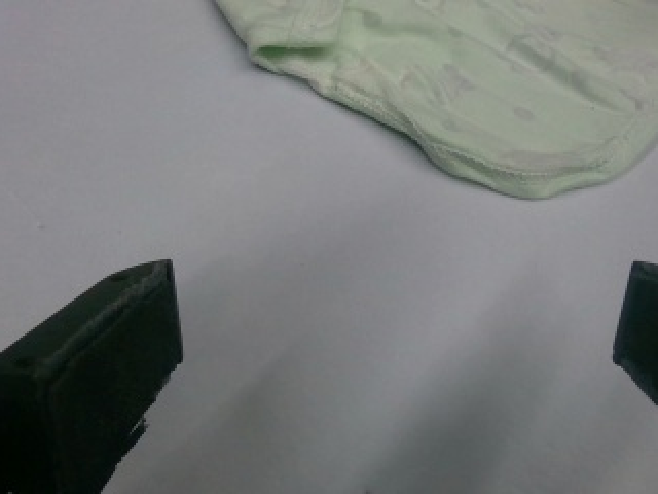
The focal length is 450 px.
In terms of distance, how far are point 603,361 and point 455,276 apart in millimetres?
48

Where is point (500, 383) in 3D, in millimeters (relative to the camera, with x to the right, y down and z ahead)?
(47, 38, 119)

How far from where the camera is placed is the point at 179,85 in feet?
0.601

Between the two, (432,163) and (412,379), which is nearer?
(412,379)

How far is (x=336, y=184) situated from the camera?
15.6 centimetres

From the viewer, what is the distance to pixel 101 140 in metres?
0.166

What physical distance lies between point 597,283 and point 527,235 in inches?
1.02

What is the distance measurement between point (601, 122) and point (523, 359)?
10.7cm

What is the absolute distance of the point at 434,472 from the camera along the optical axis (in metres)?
0.108

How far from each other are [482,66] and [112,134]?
0.149 metres

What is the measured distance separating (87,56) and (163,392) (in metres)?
0.150

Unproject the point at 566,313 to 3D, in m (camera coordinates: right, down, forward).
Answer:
(0.072, 0.020, 0.130)

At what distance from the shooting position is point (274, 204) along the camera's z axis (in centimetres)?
15.1

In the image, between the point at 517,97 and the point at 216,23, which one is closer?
the point at 517,97

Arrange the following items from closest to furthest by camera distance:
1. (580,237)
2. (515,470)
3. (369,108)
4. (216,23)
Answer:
(515,470)
(580,237)
(369,108)
(216,23)

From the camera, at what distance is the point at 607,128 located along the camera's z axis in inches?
6.57

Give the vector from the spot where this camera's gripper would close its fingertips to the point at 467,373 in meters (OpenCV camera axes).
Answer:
(0.021, 0.027, 0.008)

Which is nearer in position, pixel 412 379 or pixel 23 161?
pixel 412 379

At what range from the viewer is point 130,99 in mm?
178

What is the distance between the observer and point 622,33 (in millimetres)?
206

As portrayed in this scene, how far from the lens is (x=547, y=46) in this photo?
0.194 m

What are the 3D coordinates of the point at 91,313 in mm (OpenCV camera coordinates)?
(-34, 10, 67)

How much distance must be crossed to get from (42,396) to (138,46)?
18.2cm

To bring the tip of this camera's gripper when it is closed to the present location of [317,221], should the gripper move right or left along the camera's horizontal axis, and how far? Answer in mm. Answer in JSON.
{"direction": "left", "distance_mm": 21}

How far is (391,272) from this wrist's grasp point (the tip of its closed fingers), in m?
0.025

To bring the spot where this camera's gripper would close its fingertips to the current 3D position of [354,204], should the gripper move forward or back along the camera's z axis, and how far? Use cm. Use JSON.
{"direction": "forward", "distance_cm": 3.9}

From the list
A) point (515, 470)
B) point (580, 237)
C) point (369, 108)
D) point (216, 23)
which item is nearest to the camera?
point (515, 470)
